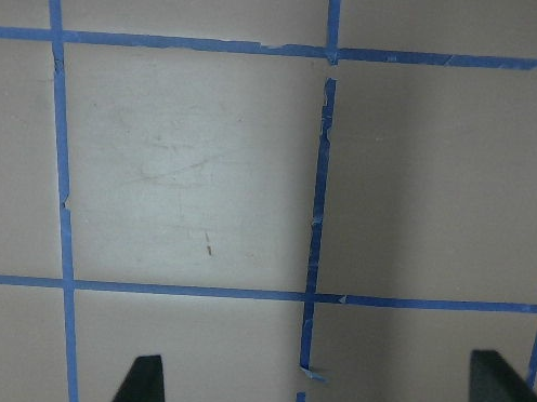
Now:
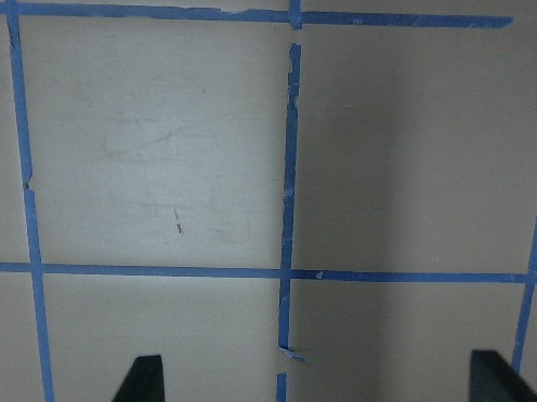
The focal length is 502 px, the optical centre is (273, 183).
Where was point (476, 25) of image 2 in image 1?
[507, 66]
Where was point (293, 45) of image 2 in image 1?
[329, 80]
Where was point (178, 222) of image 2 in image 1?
[208, 244]
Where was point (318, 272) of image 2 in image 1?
[342, 297]
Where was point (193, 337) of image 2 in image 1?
[217, 355]
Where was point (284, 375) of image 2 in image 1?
[303, 394]
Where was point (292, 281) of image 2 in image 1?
[316, 304]
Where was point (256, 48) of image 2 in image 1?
[292, 81]
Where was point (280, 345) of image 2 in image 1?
[301, 365]
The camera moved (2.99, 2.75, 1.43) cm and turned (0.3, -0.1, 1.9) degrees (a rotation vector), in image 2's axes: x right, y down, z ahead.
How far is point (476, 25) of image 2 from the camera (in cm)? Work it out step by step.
Match in image 1: (507, 66)
Lens distortion: small
With the camera's turn undone = (507, 66) rotated by (-0.3, 0.1, -1.9) degrees = (504, 61)
Parallax in y = 61 − 25 = 36 px
Pixels from centre = 61 − 183 = -122 px
Depth = (focal length × move down − pixels from centre × move ahead) ÷ parallax = (502 × 2.75 − (-122) × 1.43) ÷ 36 = (1380.5 − (-174.46)) ÷ 36 = 1554.96 ÷ 36 = 43.2 cm
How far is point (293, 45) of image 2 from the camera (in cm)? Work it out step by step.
Match in image 1: (329, 80)
Lens distortion: small
With the camera's turn undone = (329, 80) rotated by (-0.3, 0.1, -1.9) degrees = (326, 81)
Parallax in y = 81 − 45 = 36 px
Pixels from centre = 81 − 183 = -102 px
Depth = (focal length × move down − pixels from centre × move ahead) ÷ parallax = (502 × 2.75 − (-102) × 1.43) ÷ 36 = (1380.5 − (-145.86)) ÷ 36 = 1526.36 ÷ 36 = 42.4 cm
